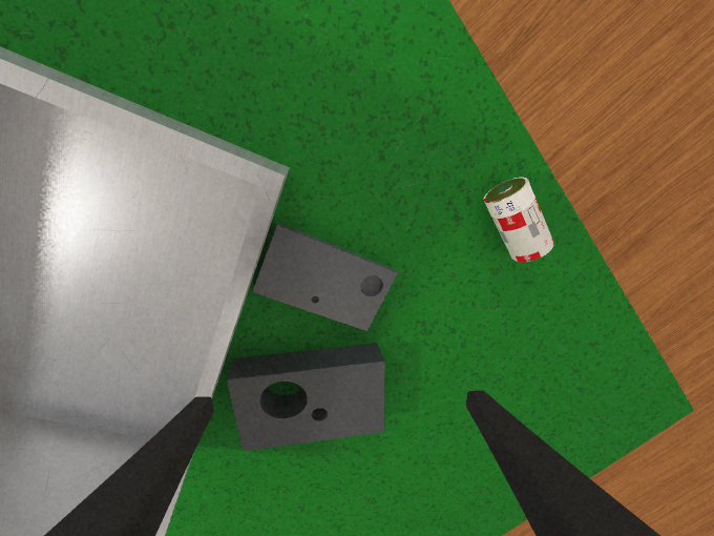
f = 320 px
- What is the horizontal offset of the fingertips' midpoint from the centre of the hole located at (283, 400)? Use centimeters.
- Approximately 12.1 cm.
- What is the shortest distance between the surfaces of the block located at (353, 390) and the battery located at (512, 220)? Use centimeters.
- Approximately 14.1 cm.
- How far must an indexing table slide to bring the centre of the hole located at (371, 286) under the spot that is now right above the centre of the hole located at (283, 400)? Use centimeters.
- Approximately 12.7 cm.
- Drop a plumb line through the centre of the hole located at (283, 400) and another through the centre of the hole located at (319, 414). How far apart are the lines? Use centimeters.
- Approximately 3.7 cm.
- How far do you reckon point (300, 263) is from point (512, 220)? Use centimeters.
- Approximately 17.0 cm.
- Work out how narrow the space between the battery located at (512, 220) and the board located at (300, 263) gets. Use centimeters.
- Approximately 8.8 cm.
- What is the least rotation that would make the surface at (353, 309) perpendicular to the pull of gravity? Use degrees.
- Approximately 0°.
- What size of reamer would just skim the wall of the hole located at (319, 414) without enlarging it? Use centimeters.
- Approximately 1.5 cm.
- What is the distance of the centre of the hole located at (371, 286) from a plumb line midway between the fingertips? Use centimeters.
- Approximately 5.1 cm.
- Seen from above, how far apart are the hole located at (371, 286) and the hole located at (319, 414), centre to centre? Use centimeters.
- Approximately 12.8 cm.
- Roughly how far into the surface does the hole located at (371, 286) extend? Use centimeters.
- Approximately 0.7 cm.
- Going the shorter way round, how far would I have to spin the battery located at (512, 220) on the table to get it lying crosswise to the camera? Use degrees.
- Approximately 56°.
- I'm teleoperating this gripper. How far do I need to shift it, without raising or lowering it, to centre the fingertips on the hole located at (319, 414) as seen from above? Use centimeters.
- Approximately 13.7 cm.
